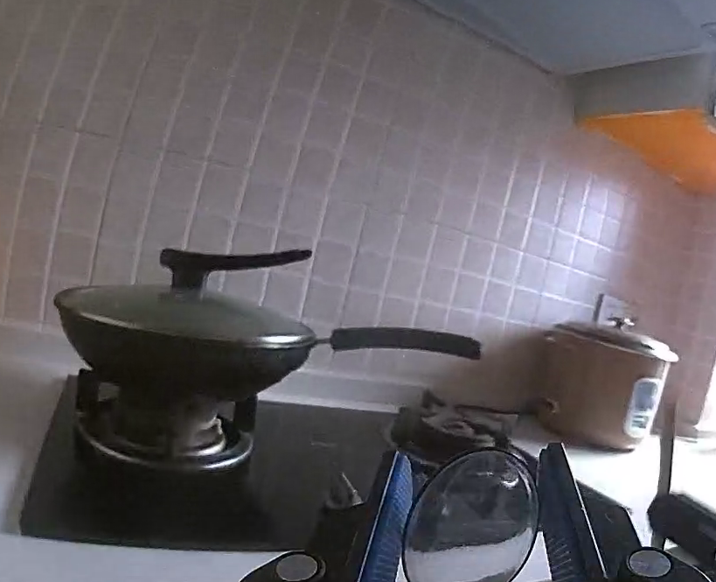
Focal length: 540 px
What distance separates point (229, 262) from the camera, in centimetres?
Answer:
61.8 cm
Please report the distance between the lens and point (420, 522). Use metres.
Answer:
0.121 m
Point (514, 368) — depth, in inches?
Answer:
45.6 in
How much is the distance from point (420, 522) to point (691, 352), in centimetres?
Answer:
146.5 cm
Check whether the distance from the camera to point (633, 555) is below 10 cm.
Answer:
yes
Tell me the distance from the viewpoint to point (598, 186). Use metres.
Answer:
1.182 m
